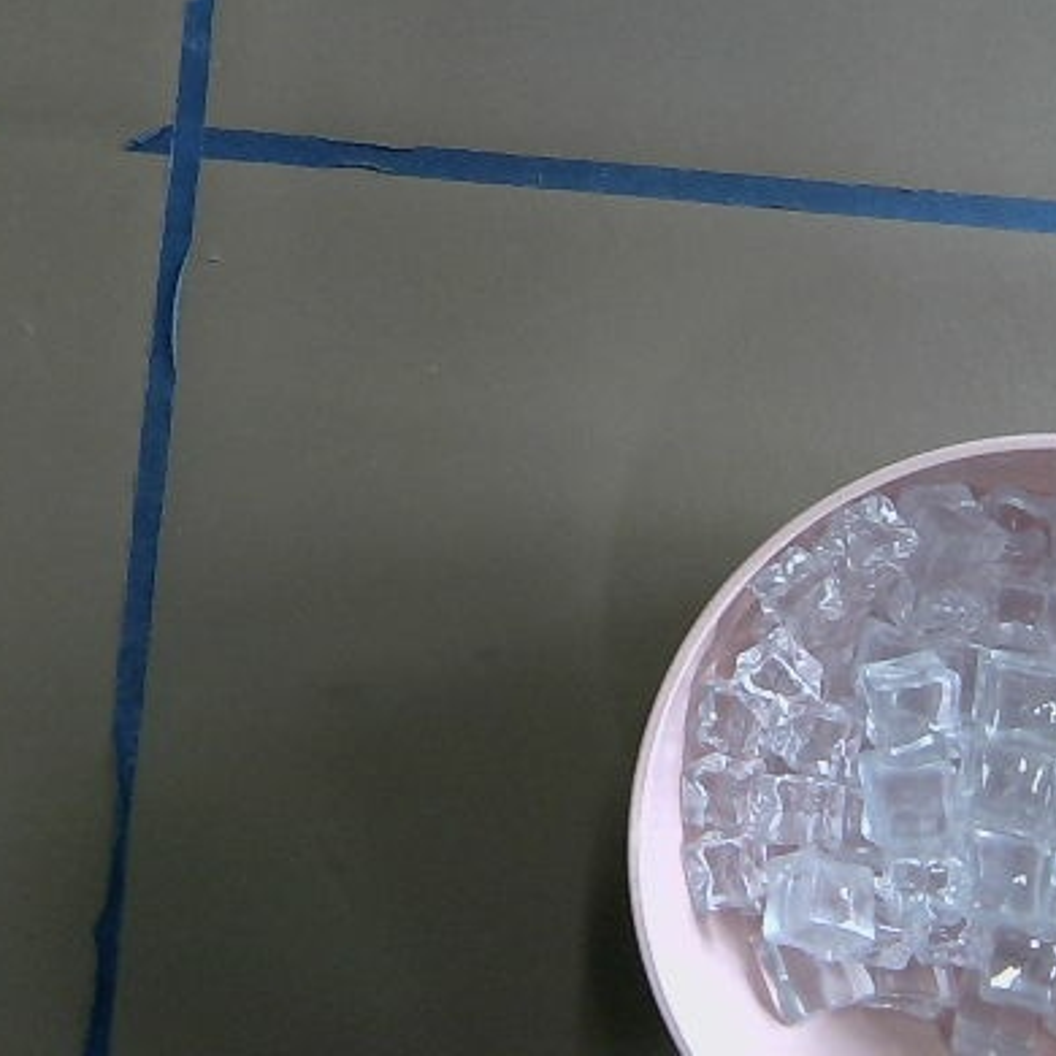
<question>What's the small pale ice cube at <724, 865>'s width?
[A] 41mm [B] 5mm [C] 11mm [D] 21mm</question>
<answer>D</answer>
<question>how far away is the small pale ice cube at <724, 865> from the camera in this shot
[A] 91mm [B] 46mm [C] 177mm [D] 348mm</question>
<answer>D</answer>
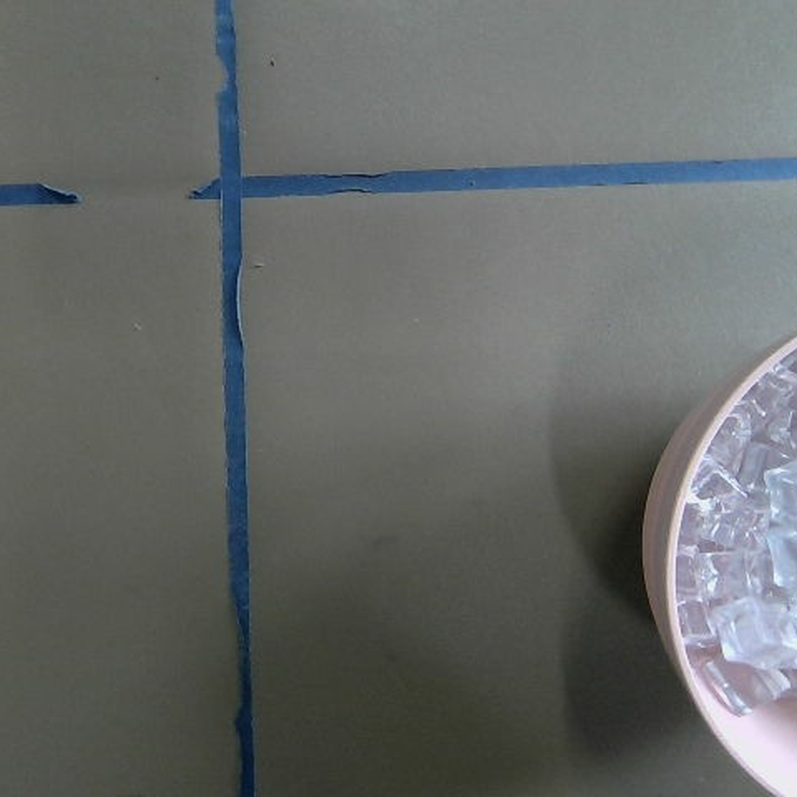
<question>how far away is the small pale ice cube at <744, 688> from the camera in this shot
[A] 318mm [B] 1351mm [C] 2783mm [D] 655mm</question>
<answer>A</answer>
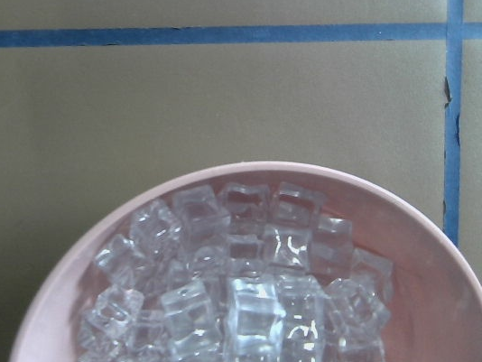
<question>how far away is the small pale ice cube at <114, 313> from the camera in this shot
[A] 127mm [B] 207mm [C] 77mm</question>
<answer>B</answer>
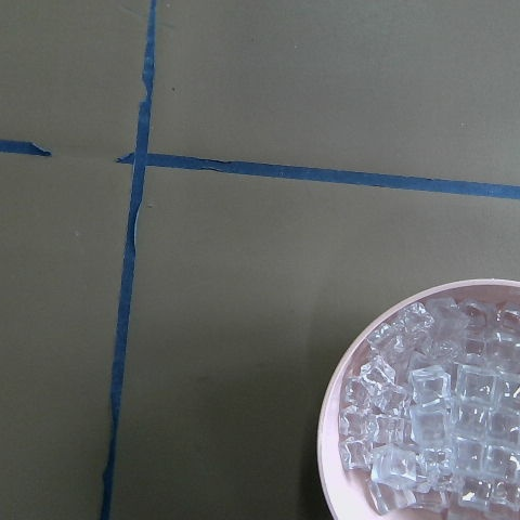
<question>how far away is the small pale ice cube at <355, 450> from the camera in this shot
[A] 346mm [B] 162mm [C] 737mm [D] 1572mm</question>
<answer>A</answer>
